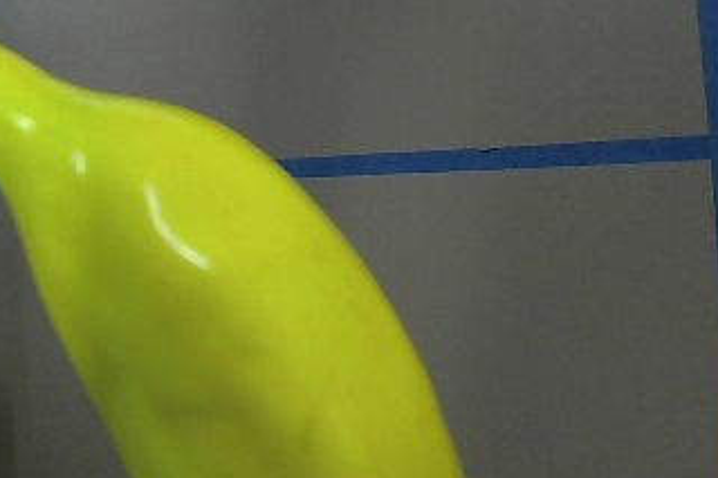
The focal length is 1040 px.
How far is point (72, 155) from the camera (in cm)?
12.9
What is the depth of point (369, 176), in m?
0.486
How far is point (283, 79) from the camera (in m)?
0.519
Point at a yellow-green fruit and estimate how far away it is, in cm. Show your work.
Pixel: (250, 369)
Endpoints: (92, 398), (363, 262)
Size in pixels = √((363 − 92)² + (398 − 262)²) = 303 px
Physical size ≈ 3.7 cm
Depth = focal length × physical size ÷ size in pixels = 1040 × 3.7 ÷ 303 = 12.7 cm
